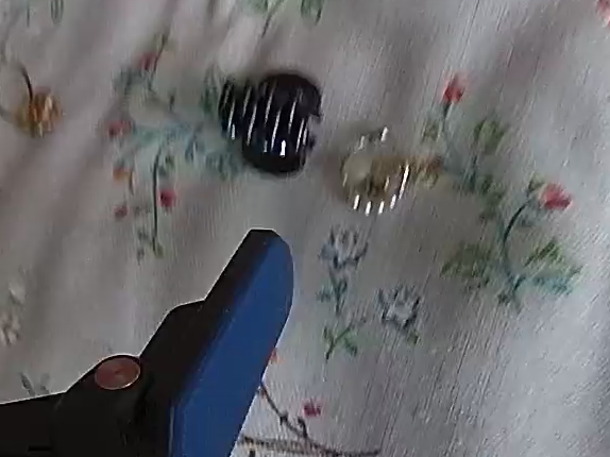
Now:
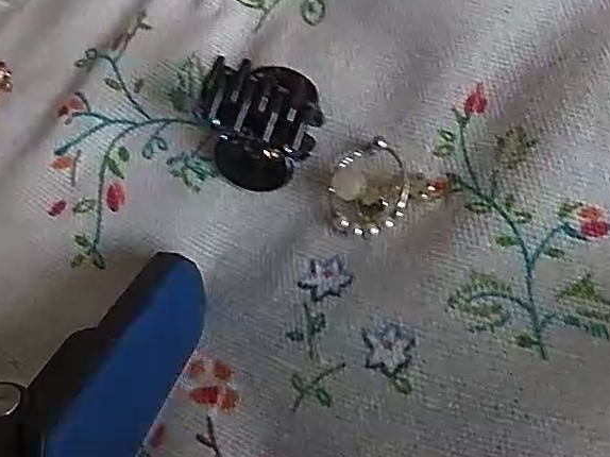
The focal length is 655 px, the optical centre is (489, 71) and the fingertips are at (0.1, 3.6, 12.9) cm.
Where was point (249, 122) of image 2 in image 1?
[259, 130]
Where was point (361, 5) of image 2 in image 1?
[352, 5]
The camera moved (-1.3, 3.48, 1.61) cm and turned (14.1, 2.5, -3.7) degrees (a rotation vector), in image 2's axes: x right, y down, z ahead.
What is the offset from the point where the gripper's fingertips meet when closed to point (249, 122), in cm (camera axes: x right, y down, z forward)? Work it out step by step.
Match in image 1: (259, 130)
Lens distortion: small
With the camera's turn undone = (259, 130) rotated by (-14.1, -2.5, 3.7) degrees = (204, 285)
Parallax in y = 285 - 122 = 163 px
Pixels from centre = 285 - 71 = 214 px
Depth = (focal length * move down - pixels from centre * move ahead) / parallax = (655 * 3.48 - 214 * 1.61) / 163 = (2279.4 - 344.54) / 163 = 1934.86 / 163 = 11.9 cm
Right of the camera ≈ -4.6 cm
Down from the camera ≈ 1.0 cm
From the fingertips = (right, down, depth) - fingertips = (-4.6, 1.0, 11.9) - (0.1, 3.6, 12.9) = (-4.7, -2.6, -1.0) cm
Between the fingers? no
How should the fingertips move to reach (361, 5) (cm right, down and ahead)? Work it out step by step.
Match in image 1: (352, 5)
Lens distortion: small
With the camera's turn undone = (352, 5) rotated by (-14.1, -2.5, 3.7) degrees = (321, 157)
Parallax in y = 157 - 5 = 152 px
Pixels from centre = 157 - 71 = 86 px
Depth = (focal length * move down - pixels from centre * move ahead) / parallax = (655 * 3.48 - 86 * 1.61) / 152 = (2279.4 - 138.46) / 152 = 2140.94 / 152 = 14.1 cm
Right of the camera = (x - centre x) * depth / focal length = (361 - 489) * 14.1 / 655 = -2.8 cm
Down from the camera = (y - centre y) * depth / focal length = (5 - 71) * 14.1 / 655 = -1.4 cm
From the fingertips = (right, down, depth) - fingertips = (-2.8, -1.4, 14.1) - (0.1, 3.6, 12.9) = (-2.9, -5.0, 1.2) cm
Between the fingers? no
